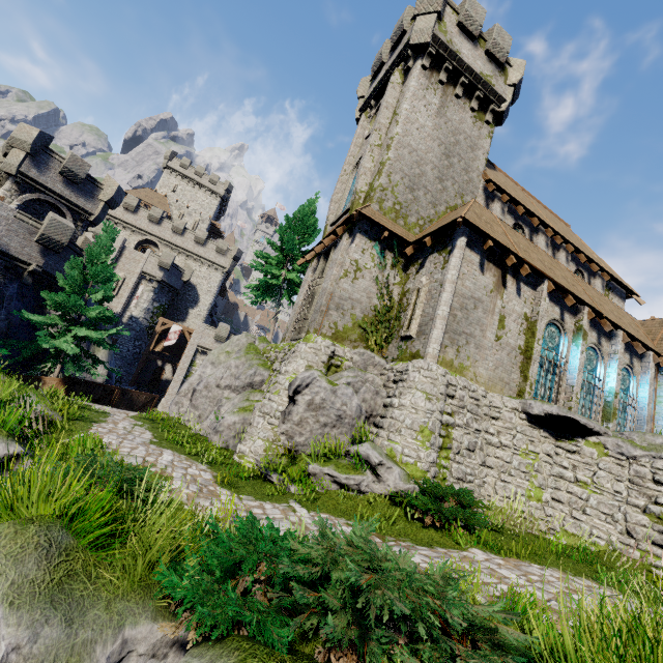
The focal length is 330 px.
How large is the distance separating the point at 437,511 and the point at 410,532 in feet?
2.56

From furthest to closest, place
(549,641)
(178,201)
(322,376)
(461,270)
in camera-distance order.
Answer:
(178,201) > (461,270) > (322,376) > (549,641)

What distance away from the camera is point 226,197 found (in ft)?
198

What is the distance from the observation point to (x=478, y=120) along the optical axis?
61.8ft

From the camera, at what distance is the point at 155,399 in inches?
891

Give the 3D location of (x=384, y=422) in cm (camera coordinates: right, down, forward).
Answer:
(171, 291, 1064)

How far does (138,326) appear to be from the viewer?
127 ft

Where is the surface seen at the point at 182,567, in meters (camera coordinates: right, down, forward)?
(-1.73, 2.74, 3.85)

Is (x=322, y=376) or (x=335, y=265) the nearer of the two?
(x=322, y=376)

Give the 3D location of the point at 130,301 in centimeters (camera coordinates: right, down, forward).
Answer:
(-2340, -343, 3850)

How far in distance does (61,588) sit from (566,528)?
42.6 feet

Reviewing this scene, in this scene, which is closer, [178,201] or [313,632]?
[313,632]

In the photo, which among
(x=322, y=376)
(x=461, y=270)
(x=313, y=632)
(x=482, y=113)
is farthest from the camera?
(x=482, y=113)

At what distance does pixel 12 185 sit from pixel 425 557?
104ft

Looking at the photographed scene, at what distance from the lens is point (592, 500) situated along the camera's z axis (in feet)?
34.9

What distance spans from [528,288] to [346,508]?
12295mm

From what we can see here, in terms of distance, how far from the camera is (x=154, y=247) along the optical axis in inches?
1737

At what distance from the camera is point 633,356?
58.0 ft

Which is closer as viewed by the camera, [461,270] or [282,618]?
[282,618]

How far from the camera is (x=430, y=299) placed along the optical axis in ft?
42.9

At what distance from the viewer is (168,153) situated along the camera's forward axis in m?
56.3

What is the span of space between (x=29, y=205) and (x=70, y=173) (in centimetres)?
551

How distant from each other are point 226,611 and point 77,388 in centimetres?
1934
